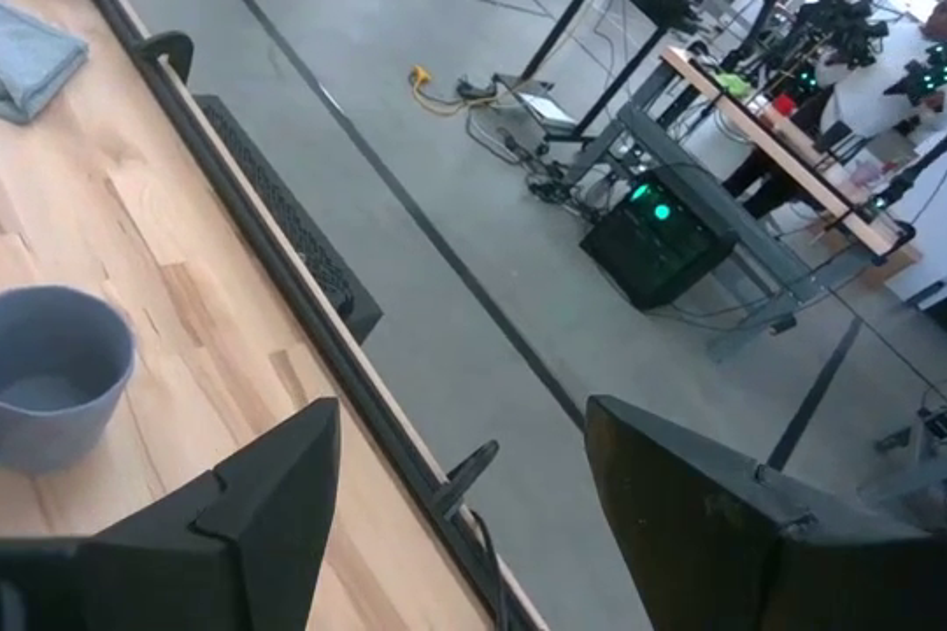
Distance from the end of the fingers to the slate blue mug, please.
35.7 cm
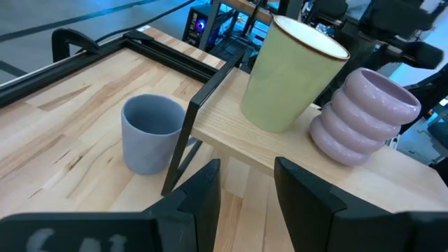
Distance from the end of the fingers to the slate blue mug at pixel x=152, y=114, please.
27.9 cm
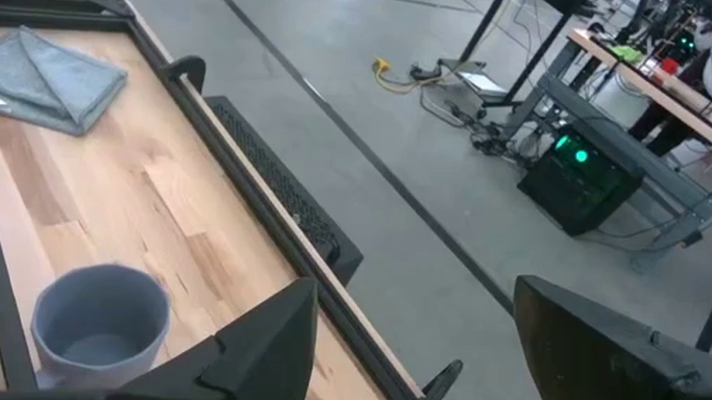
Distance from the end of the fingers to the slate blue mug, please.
35.5 cm
